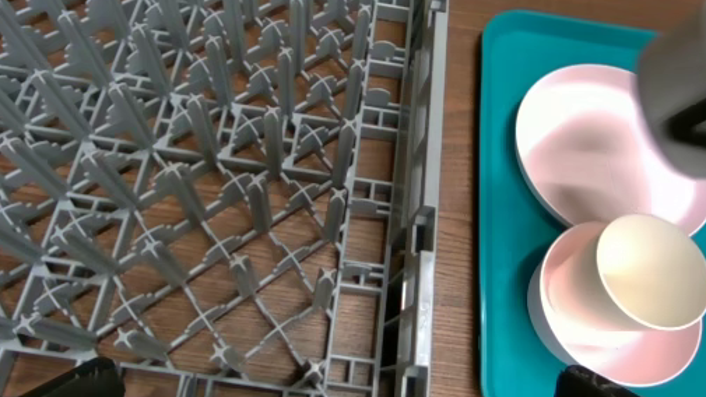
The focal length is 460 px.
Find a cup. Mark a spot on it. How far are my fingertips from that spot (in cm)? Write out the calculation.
Where the fingertips would meet: at (335, 384), depth ~ 9.5 cm
Cup: at (632, 283), depth ~ 29.1 cm
Ahead = object depth - fingertip depth = 29.1 - 9.5 = 19.6 cm
Right of the fingertips ~ 19.0 cm
Down from the fingertips ~ 0.5 cm
Distance = sqrt(ahead**2 + right**2 + down**2) = sqrt(19.6**2 + 19.0**2 + 0.5**2) = 27.3 cm
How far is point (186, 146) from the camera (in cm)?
37.8
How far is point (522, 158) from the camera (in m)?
0.393
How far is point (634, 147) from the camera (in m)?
0.420
